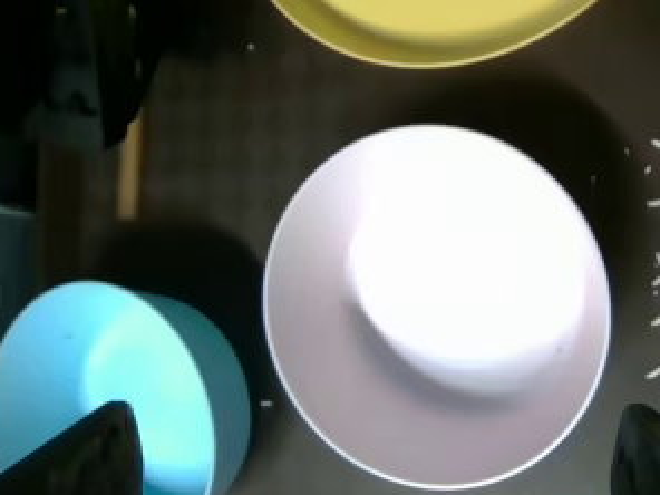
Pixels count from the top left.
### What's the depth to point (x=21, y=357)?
33.0 cm

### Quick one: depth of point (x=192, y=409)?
33.3 cm

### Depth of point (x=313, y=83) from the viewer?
30.3 cm

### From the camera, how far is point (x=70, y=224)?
36.4 cm

